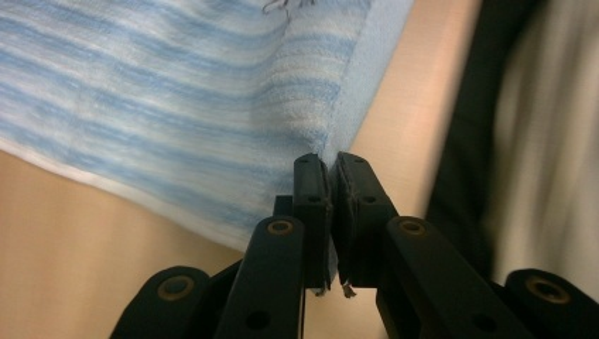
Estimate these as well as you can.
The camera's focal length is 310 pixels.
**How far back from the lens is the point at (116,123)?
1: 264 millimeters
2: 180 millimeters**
2: 180 millimeters

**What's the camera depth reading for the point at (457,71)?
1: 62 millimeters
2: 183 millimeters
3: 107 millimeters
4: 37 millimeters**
2: 183 millimeters

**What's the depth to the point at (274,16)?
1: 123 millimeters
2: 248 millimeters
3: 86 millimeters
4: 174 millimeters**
4: 174 millimeters

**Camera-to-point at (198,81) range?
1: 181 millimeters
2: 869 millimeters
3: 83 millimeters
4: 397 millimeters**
1: 181 millimeters

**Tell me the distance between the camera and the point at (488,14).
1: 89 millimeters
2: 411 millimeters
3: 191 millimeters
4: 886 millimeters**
3: 191 millimeters

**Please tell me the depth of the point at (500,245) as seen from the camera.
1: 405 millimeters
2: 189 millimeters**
2: 189 millimeters

